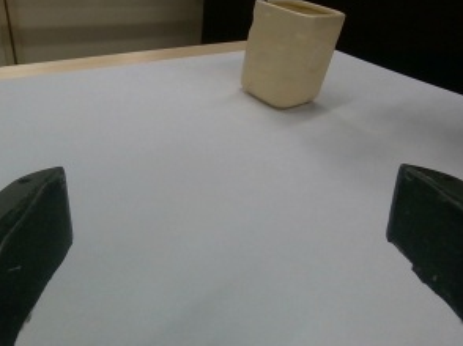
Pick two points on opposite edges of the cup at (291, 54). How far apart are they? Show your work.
Physical span ~ 9.4 cm
Opposite edges: (248, 44), (328, 63)
Span in pixels = sqrt((328 - 248)**2 + (63 - 44)**2) = 82 px
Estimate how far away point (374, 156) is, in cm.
34.3
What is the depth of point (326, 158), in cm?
32.8
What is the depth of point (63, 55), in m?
1.513
